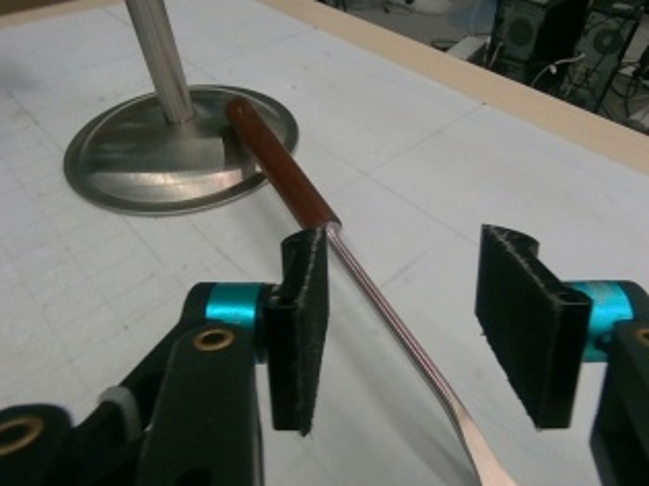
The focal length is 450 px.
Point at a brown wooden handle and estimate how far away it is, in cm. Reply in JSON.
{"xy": [312, 211], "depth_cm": 20.5}
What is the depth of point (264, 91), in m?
0.347
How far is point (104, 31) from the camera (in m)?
0.422
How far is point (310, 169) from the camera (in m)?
0.279
